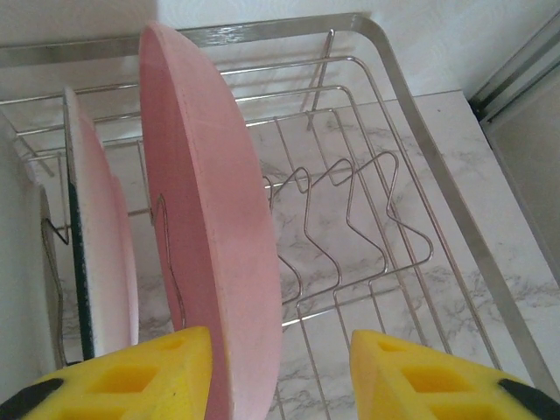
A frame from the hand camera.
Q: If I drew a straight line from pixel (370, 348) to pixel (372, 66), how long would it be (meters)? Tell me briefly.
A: Taking depth into account, pixel (370, 348) and pixel (372, 66) are 0.286 m apart.
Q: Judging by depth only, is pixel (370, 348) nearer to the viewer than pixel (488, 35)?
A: yes
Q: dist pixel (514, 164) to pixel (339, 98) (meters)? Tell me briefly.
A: distance from pixel (514, 164) to pixel (339, 98) is roughly 0.238 m
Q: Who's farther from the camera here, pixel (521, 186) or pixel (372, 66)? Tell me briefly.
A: Measured from the camera, the farther of pixel (521, 186) and pixel (372, 66) is pixel (521, 186).
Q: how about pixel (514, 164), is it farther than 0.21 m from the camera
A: yes
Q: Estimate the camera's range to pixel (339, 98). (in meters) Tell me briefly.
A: The camera sees pixel (339, 98) at a depth of 0.336 m.
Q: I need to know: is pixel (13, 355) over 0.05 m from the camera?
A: yes
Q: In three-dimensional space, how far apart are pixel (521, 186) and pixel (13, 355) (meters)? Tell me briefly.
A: The segment joining pixel (521, 186) and pixel (13, 355) has a length of 0.478 m.
